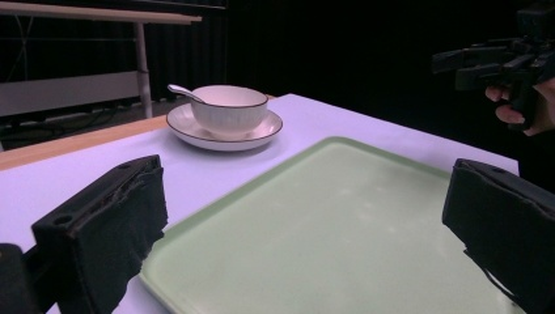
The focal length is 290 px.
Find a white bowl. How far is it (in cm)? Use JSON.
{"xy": [229, 113], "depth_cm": 38.3}
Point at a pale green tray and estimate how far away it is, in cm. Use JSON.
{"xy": [326, 240], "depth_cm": 27.3}
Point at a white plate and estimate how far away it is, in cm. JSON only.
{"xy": [203, 141], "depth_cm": 38.0}
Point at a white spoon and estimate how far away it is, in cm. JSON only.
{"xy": [176, 88], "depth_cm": 39.0}
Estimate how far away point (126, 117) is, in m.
2.052
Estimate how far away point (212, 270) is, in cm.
22.8
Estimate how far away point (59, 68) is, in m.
1.665
